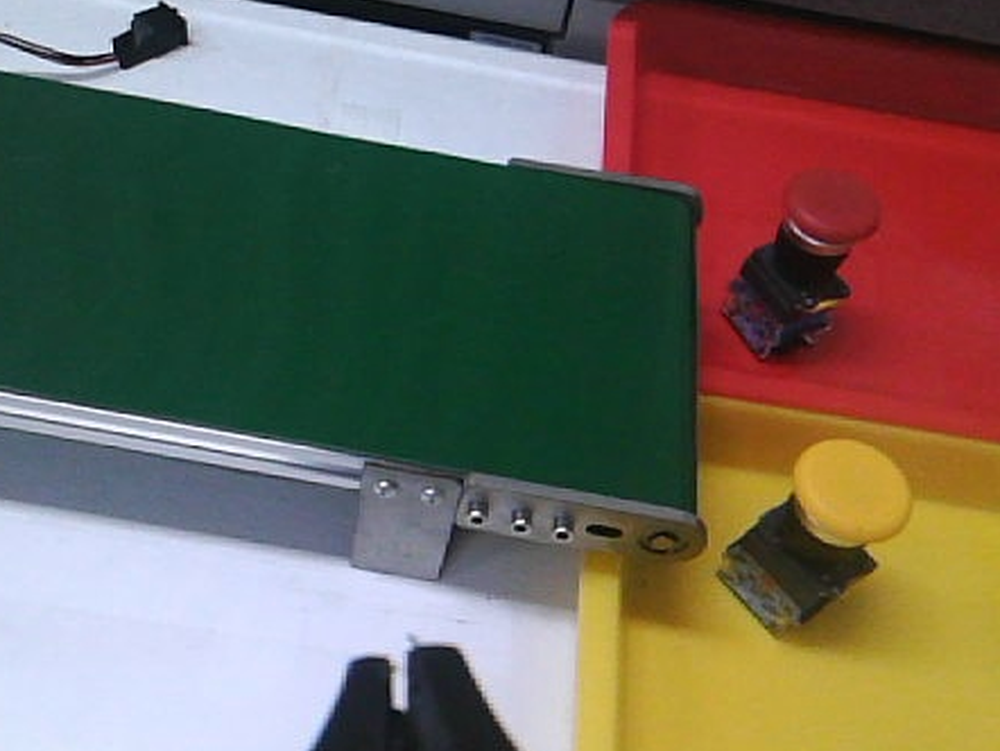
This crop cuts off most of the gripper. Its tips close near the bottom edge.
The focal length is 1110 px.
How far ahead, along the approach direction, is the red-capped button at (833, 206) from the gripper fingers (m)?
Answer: 0.340 m
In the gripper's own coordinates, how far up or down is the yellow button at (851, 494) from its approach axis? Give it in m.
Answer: down: 0.073 m
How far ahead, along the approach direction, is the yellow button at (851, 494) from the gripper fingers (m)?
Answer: 0.234 m
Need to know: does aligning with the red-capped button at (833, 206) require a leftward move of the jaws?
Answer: no
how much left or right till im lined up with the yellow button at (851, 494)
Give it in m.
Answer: right: 0.142 m
